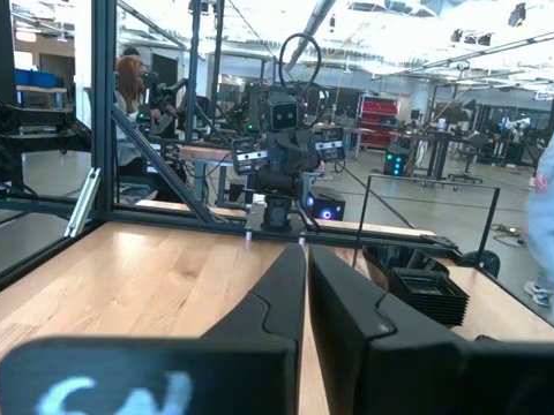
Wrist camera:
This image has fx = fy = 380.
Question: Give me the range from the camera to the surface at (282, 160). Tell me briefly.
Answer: Looks like 57.7 cm.

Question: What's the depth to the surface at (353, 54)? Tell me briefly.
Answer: Approximately 363.3 cm.

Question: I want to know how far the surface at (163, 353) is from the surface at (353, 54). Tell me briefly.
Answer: 397.0 cm or so.

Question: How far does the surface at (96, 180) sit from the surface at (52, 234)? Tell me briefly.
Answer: roughly 12.6 cm

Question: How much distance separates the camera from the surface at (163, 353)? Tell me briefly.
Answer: Looks like 3.5 cm.

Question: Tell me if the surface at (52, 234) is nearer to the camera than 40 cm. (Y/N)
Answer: N.

